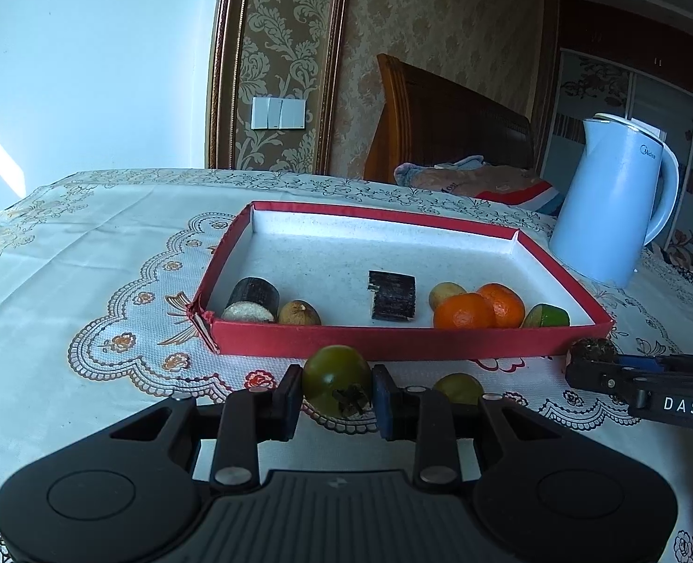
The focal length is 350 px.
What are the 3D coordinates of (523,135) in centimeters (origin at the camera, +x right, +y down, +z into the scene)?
(126.9, -105.0, 211.6)

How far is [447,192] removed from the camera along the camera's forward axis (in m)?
1.032

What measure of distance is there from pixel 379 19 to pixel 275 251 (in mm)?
1144

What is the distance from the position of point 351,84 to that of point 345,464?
1174mm

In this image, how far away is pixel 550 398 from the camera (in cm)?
19.6

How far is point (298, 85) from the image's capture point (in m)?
0.869

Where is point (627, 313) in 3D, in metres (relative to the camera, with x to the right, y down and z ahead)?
(0.338, 0.035, 0.318)

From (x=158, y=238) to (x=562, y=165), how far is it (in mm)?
3721

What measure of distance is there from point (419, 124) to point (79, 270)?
1.220 m

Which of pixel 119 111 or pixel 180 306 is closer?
pixel 180 306

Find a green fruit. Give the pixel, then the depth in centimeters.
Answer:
[336, 386], 13.2 centimeters

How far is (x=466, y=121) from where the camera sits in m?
1.473

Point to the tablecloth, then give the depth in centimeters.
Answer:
[84, 268], 25.3 centimeters

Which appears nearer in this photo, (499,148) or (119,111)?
(119,111)

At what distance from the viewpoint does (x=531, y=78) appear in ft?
6.824

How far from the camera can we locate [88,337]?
0.609ft

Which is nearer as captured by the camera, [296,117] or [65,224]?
[65,224]

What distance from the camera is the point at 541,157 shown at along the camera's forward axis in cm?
286.1

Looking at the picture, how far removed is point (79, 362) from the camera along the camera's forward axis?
0.544 ft
